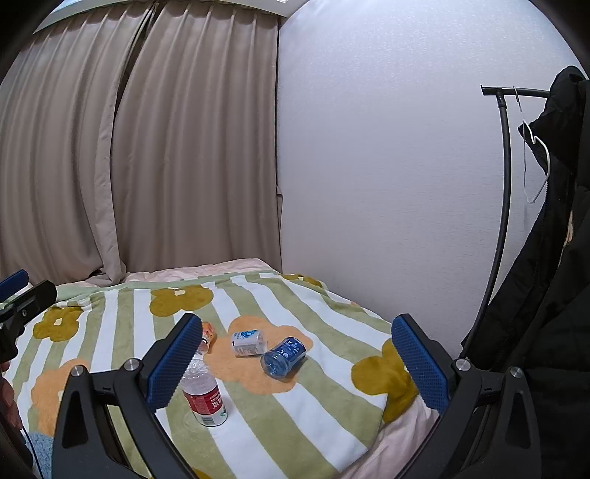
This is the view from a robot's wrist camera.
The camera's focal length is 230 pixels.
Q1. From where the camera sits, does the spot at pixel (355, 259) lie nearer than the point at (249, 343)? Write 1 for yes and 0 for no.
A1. 0

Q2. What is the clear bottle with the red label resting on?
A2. It's resting on the striped, flower-patterned bedding.

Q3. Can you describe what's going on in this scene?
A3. This looks like a bedroom corner, with a few small containers and a clear bottle lying or standing on a bed with striped, flowery bedding. Long curtains hang behind it, and dark clothing hangs on a rack to the right. Black gripper fingers with blue pads reach in from the bottom of the view.

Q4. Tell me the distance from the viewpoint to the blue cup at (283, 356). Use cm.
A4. I'd say 40.6 cm.

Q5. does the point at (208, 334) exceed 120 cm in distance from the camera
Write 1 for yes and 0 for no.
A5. 0

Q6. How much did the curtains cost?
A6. The photo can't tell us what the curtains cost.

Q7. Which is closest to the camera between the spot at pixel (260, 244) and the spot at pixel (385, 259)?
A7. The spot at pixel (385, 259), it seems.

